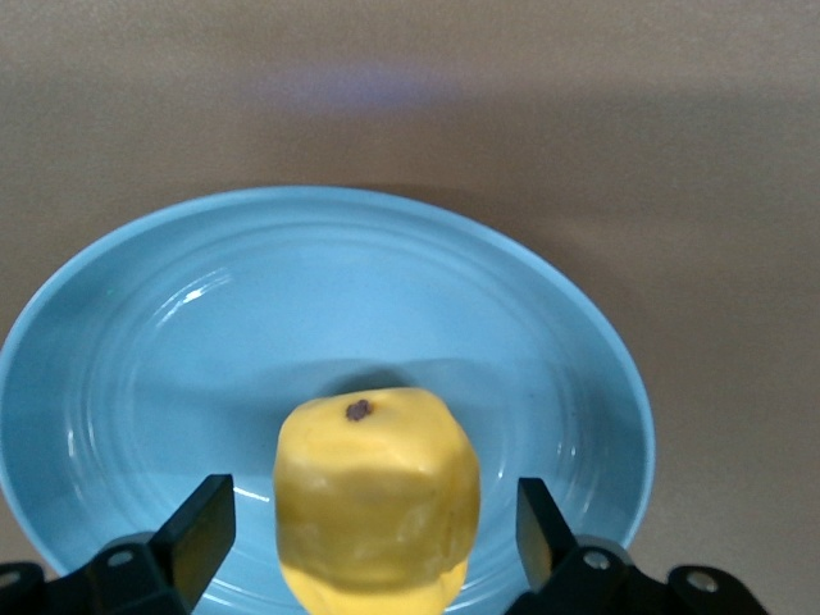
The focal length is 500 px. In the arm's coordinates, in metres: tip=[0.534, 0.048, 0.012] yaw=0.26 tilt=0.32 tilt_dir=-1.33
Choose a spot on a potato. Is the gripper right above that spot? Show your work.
Potato: pixel (378, 500)
Where the gripper would land: (380, 489)
Error right in the image ≈ 0.003 m
Error up in the image ≈ 0.029 m, ignoring height (the point only appears below the landing spot because of the viewpoint)
Image right, in the arm's axes = (cos(yaw), sin(yaw)) = (cos(0.26), sin(0.26)) = (0.966, 0.257)
Image up, in the arm's axes = (-sin(yaw), cos(yaw)) = (-0.257, 0.966)
Move = error right · image right + error up · image up = 0.003 · (0.966, 0.257) + 0.029 · (-0.257, 0.966) = (-0.005, 0.029) m
New position = tip + move = (0.534, 0.048) + (-0.005, 0.029) = (0.529, 0.077) m
Length of the move = √((-0.005)² + 0.029²) = 0.029 m
Lined up (within 0.02 m)? 0.029 ≥ 0.02, so no
